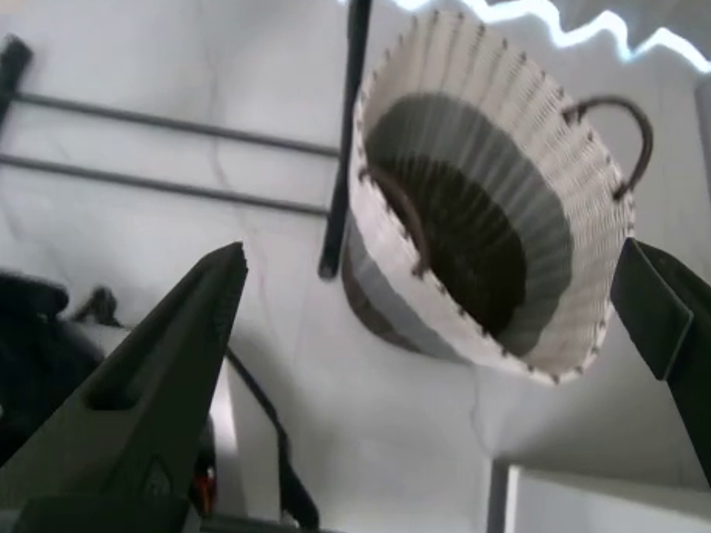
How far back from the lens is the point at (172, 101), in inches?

43.0 in

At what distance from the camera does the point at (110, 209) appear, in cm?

101.2 cm

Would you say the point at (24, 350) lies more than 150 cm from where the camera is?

no

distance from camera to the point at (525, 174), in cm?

80.5 cm

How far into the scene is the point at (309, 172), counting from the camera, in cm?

107.3 cm

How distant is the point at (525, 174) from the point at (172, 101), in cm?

74.6 cm

